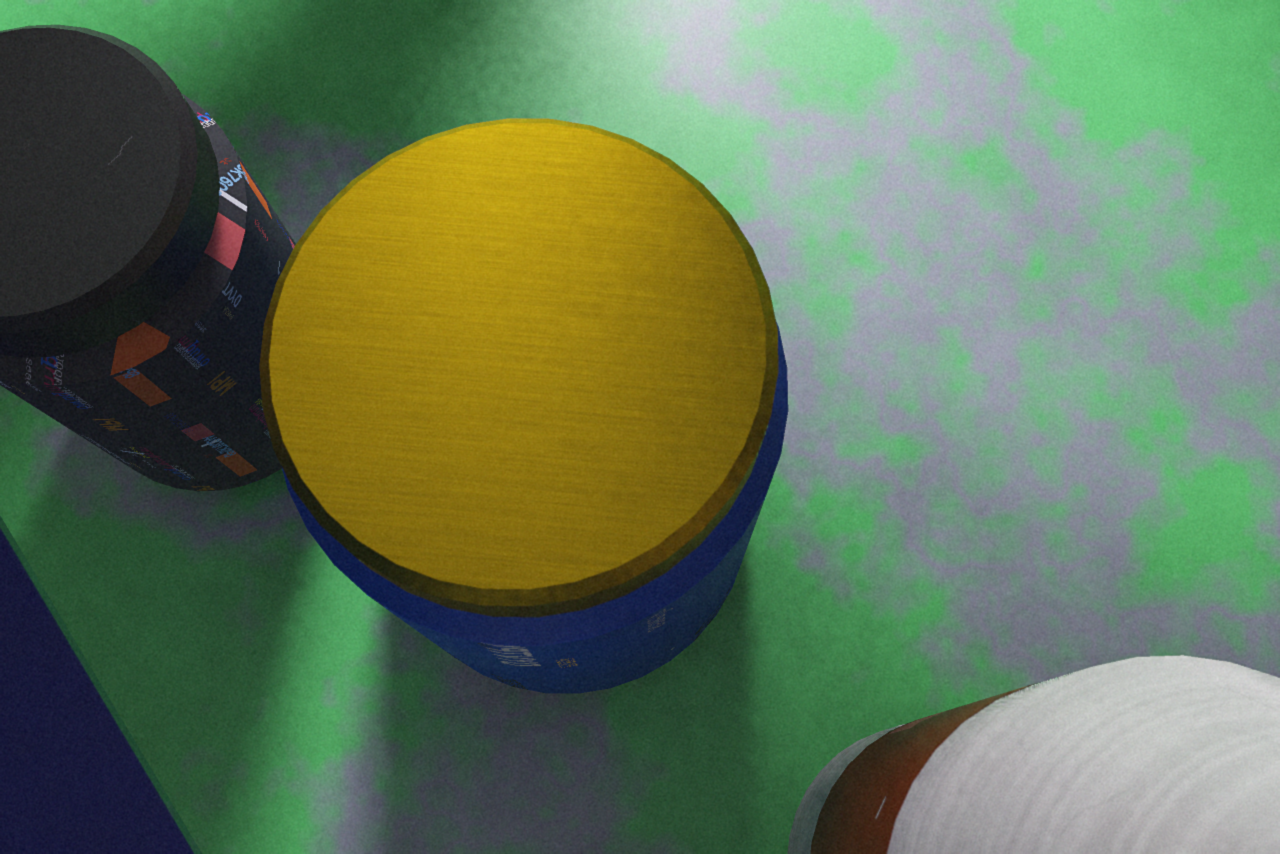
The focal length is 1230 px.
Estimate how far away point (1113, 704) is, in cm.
12.7
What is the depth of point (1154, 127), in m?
0.314
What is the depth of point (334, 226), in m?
0.184
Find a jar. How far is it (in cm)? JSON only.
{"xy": [529, 397], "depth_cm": 17.6}
